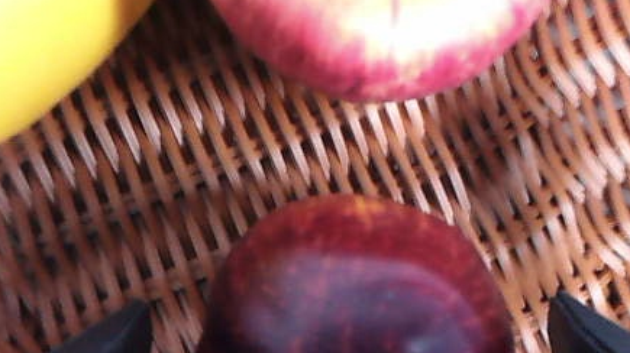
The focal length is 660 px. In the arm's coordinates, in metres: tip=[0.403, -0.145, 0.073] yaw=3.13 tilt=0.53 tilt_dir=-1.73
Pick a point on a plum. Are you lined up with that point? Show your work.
Plum: pixel (352, 352)
Where the gripper would land: (358, 314)
Offset right in the picture ≈ -0.003 m
Offset up in the picture ≈ -0.003 m
Picture right, in the arm's axes = (cos(yaw), sin(yaw)) = (cos(3.13), sin(3.13)) = (-1.000, 0.012)
Picture up, in the arm's axes = (-sin(yaw), cos(yaw)) = (-0.012, -1.000)
Move = offset right × picture right + offset up × picture up = -0.003 × (-1.000, 0.012) + (-0.003) × (-0.012, -1.000) = (0.003, 0.003) m
Goal = tip + move = (0.403, -0.145) + (0.003, 0.003) = (0.406, -0.142) m
Length of the move = √(0.003² + 0.003²) = 0.004 m
Lined up (within 0.02 m)? 0.004 < 0.02, so yes
